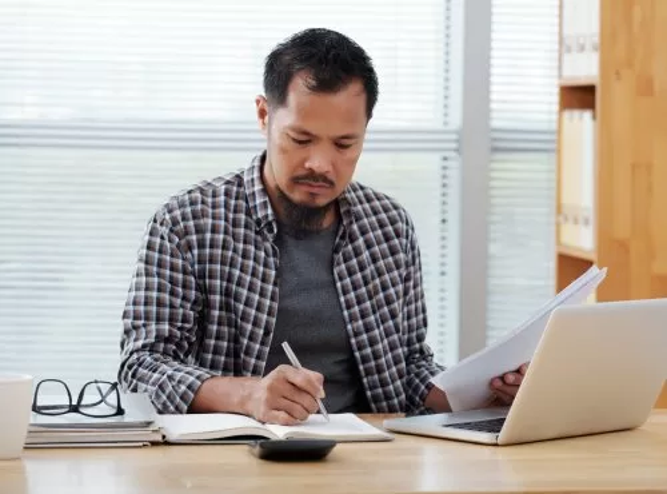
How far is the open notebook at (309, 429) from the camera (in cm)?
295.3
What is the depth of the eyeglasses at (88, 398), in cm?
303.5
